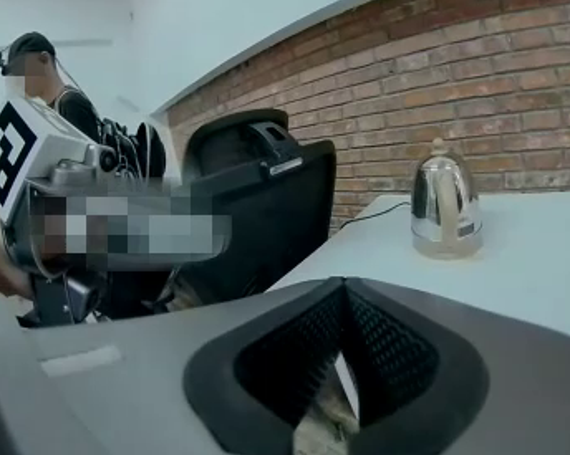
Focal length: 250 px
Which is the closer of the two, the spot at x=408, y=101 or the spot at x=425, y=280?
spot at x=425, y=280
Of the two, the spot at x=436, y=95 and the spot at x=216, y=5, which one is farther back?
spot at x=216, y=5
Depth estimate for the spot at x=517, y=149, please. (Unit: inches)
19.8
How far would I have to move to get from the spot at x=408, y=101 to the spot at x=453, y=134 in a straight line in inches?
7.4
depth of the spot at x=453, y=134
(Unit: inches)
24.5
